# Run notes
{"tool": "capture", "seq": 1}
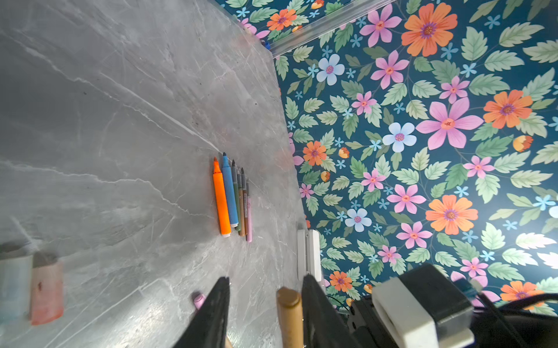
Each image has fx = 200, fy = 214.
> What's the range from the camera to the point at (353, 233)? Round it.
0.74 metres
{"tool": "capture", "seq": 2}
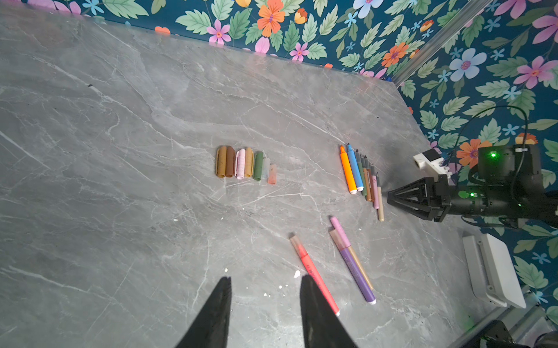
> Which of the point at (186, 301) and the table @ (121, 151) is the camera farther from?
the table @ (121, 151)
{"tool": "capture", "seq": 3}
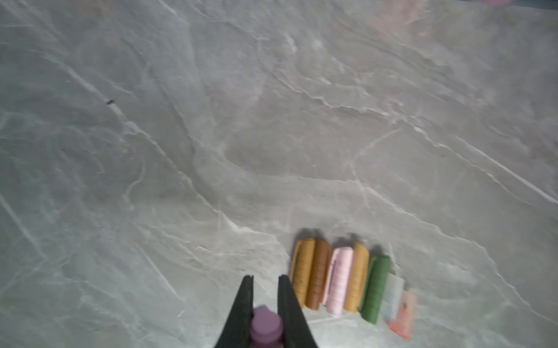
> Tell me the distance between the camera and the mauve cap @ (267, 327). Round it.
0.06 metres
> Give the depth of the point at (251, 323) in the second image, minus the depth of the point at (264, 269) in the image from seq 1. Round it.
-0.15 metres
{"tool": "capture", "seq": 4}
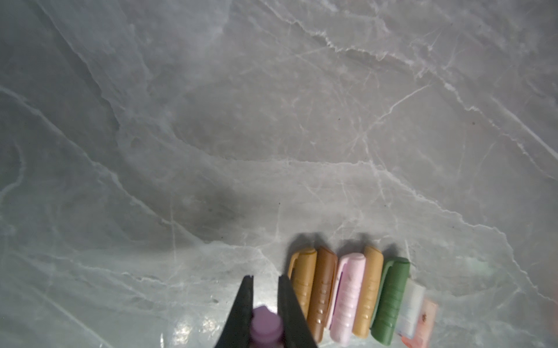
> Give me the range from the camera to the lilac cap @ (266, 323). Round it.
0.06 metres
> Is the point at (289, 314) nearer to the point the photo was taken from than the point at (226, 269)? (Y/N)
Y
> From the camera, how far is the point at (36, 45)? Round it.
0.11 metres
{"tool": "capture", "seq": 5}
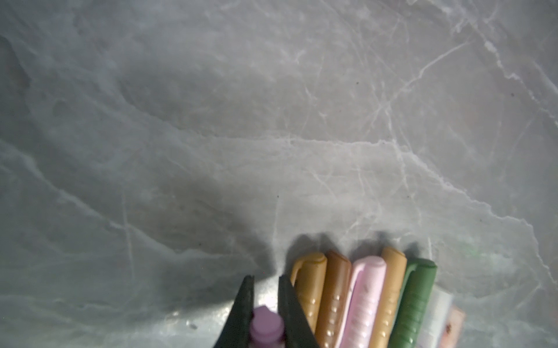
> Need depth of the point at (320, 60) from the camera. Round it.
0.10 metres
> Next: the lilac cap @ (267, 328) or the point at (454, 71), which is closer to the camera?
the lilac cap @ (267, 328)
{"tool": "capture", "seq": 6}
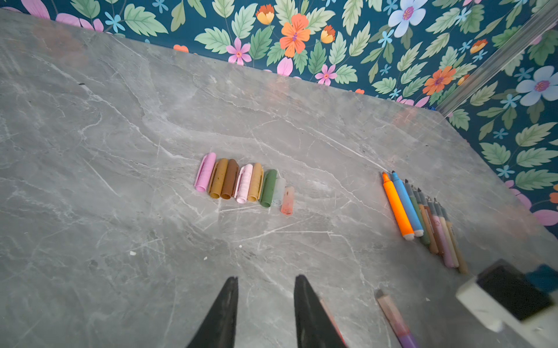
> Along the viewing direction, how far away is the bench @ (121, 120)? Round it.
0.28 metres
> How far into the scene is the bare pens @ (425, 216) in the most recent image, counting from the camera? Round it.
0.33 metres
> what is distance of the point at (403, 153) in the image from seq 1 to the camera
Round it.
0.62 metres
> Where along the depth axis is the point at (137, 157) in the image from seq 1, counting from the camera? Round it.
0.22 metres
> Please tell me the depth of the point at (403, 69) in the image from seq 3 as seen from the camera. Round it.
0.23 metres
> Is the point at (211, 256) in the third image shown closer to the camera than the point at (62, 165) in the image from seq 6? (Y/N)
Y
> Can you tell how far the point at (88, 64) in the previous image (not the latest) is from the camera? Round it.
0.08 metres
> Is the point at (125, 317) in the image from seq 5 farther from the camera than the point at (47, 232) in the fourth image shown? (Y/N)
N
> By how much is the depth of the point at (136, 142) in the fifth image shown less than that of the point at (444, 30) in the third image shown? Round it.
0.16 metres
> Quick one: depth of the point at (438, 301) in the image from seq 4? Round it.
0.16 metres
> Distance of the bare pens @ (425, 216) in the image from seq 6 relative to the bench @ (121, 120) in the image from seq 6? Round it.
0.50 metres
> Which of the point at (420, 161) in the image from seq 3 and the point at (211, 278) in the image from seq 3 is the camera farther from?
the point at (420, 161) in the image from seq 3
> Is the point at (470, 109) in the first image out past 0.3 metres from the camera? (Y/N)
Y
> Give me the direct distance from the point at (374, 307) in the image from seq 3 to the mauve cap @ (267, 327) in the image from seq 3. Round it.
0.16 metres
